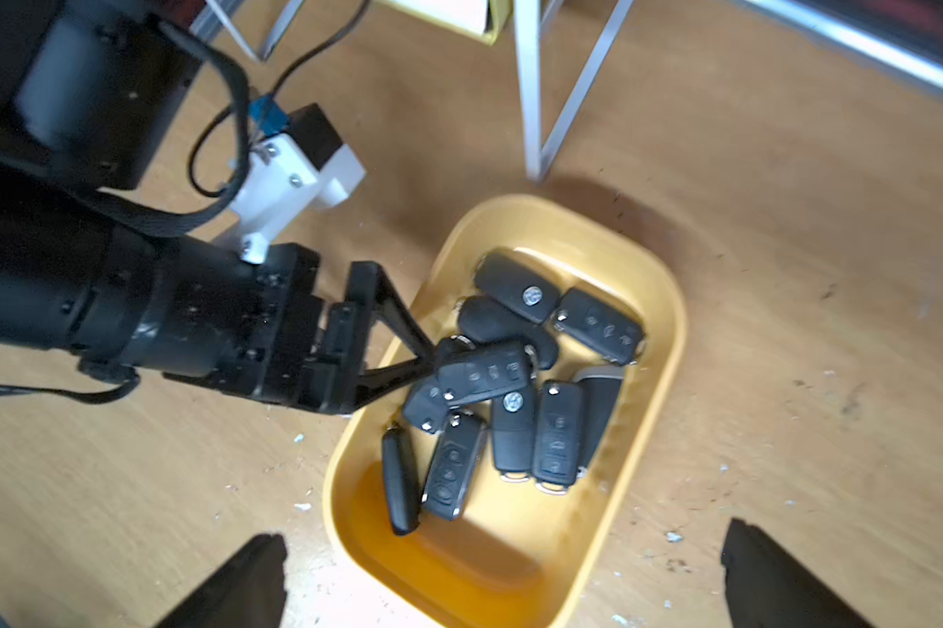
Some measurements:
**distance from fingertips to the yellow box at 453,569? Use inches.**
10.3 inches

